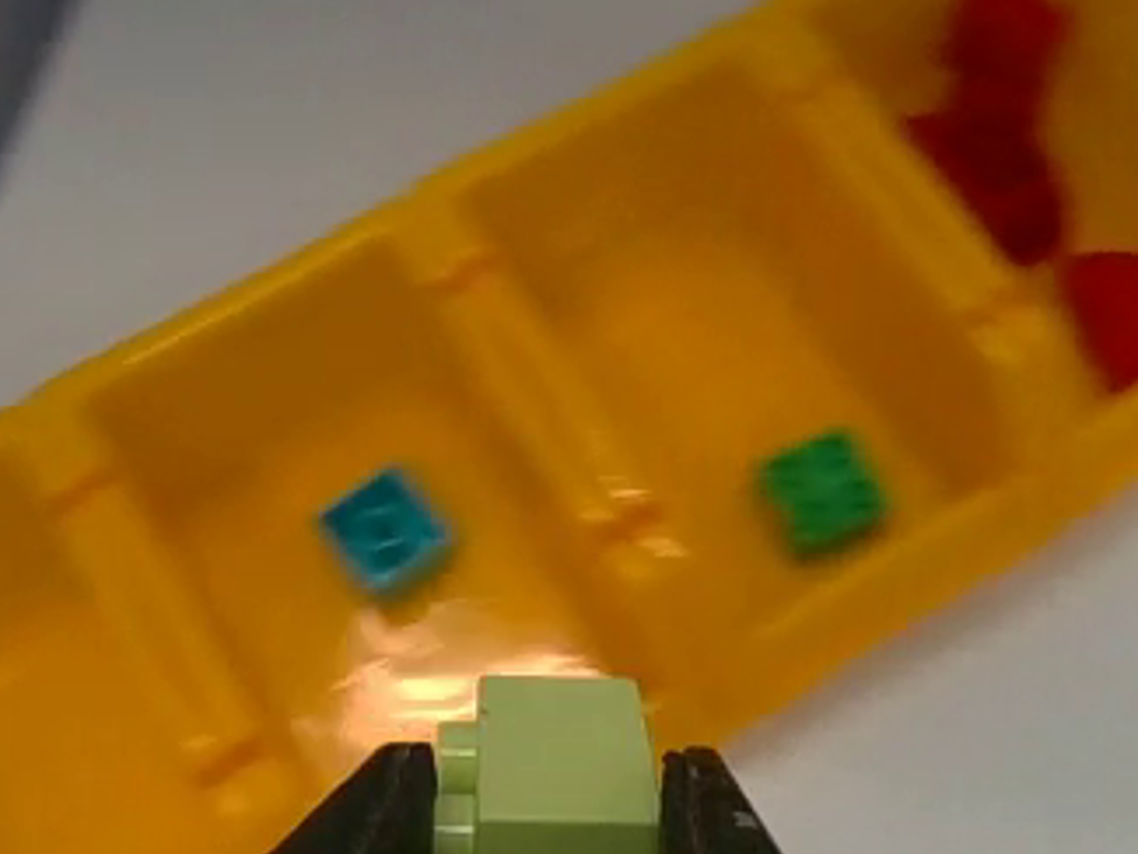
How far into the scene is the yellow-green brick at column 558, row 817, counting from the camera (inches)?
around 5.3 in
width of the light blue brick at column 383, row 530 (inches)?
around 1.3 in
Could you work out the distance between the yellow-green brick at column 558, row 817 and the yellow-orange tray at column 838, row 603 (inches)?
around 10.6 in
